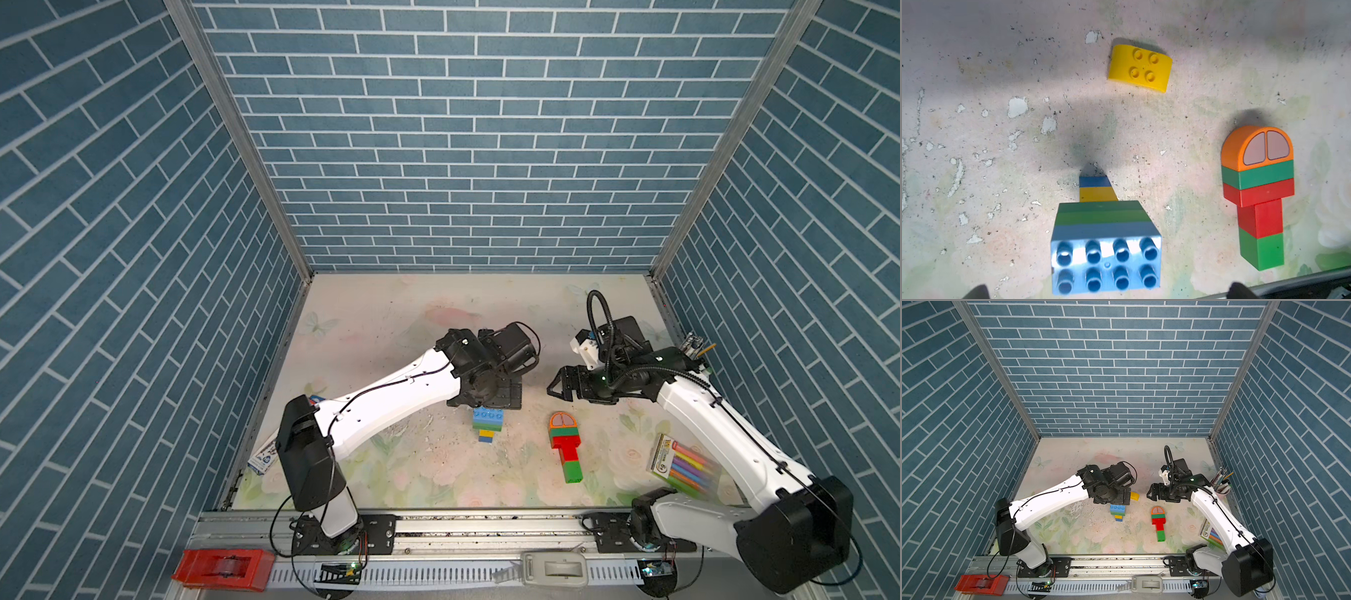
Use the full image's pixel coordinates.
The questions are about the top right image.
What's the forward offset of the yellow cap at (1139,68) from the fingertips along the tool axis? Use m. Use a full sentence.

For the fingertips to be even with the yellow cap at (1139,68), the arm must advance 0.182 metres.

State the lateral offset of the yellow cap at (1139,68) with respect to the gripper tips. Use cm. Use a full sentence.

Measured sideways from the fingers, the position of the yellow cap at (1139,68) is 3.0 centimetres right.

